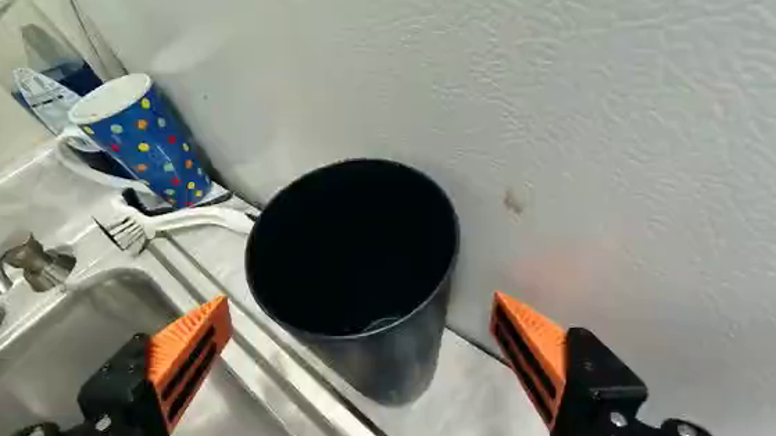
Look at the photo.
1. The location of the dark cup seen at (x=351, y=250): how do I move the dotted mug seen at (x=124, y=114) there, using the camera's left/right, up/down and forward/back? A rough figure will do.
right: 226 millimetres, then down: 124 millimetres, then back: 124 millimetres
2. Does the width of the dotted mug fall short of 180 millimetres?
yep
